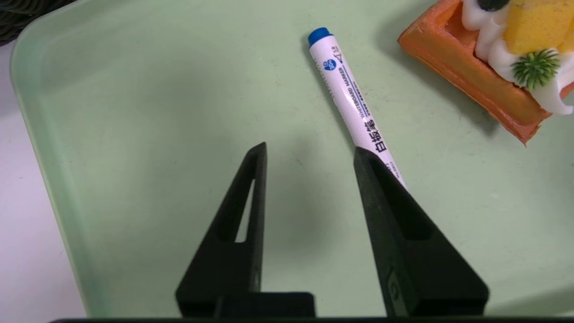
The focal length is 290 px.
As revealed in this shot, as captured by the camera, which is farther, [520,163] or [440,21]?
[520,163]

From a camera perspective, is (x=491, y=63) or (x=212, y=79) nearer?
(x=491, y=63)

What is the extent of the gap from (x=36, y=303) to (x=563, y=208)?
13.51 inches

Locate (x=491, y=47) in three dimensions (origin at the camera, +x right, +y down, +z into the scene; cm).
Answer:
(9.3, -5.2, 12.9)

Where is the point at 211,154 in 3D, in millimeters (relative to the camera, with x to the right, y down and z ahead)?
(-48, -6, 185)

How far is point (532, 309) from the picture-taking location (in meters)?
0.16

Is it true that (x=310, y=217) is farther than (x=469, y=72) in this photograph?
Yes

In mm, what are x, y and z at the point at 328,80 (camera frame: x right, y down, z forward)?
(24, -47, 164)

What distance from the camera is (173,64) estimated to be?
7.38 inches

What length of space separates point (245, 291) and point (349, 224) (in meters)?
0.11

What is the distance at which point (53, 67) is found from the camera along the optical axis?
0.643ft

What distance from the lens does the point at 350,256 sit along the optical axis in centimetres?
17.6

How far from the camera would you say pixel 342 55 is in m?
0.16

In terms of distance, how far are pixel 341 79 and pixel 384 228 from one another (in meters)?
0.09

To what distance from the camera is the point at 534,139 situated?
164 mm

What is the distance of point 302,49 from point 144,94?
10.7 centimetres

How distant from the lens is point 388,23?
0.566 ft

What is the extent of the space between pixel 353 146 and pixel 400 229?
0.289ft

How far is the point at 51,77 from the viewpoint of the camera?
0.20 meters

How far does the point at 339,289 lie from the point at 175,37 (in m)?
0.19

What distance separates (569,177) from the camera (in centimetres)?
16.2
